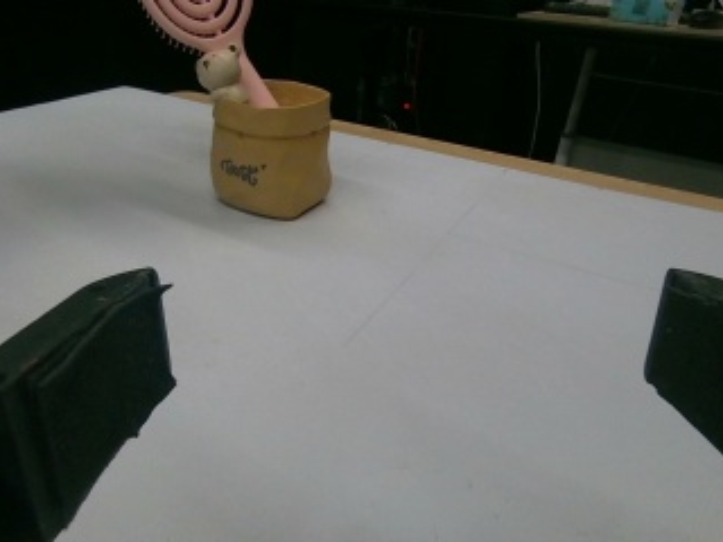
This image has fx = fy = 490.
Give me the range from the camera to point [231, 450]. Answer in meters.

Estimated at 0.178 m.

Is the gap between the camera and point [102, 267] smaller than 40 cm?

Yes.

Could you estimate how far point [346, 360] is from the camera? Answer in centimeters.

The camera is 22.0 cm from point [346, 360].

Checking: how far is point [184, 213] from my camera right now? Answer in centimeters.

It's 33.9 cm away.

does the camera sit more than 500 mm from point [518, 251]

No.

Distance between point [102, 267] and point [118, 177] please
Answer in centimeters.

approx 14.1 cm

